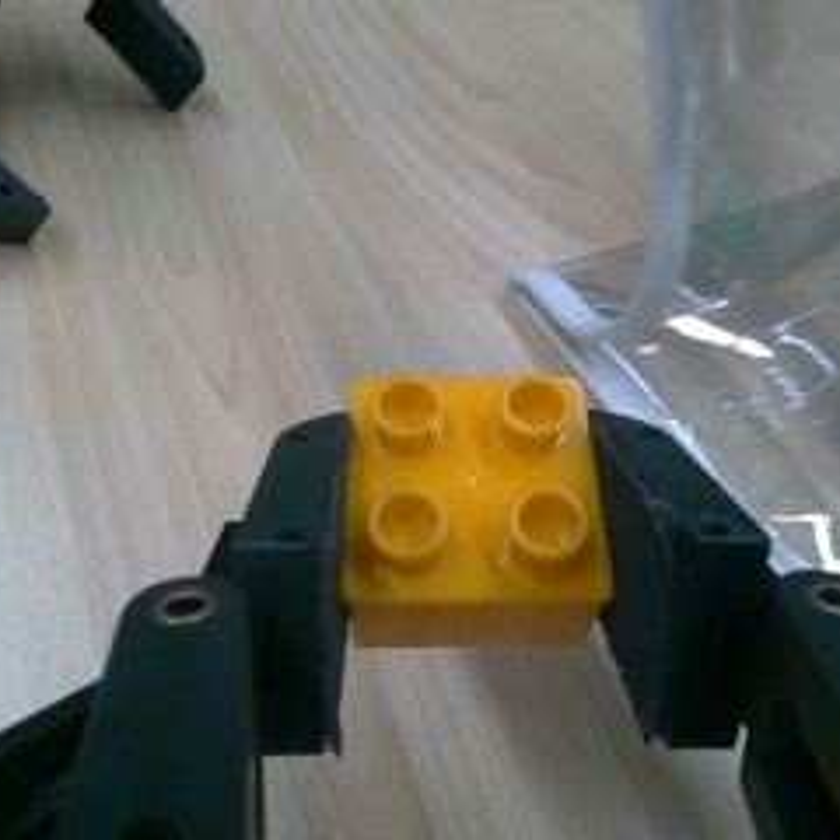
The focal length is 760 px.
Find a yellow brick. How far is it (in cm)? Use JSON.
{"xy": [470, 509], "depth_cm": 9.3}
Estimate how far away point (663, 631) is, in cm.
7.5
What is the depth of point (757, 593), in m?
0.073
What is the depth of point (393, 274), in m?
0.221
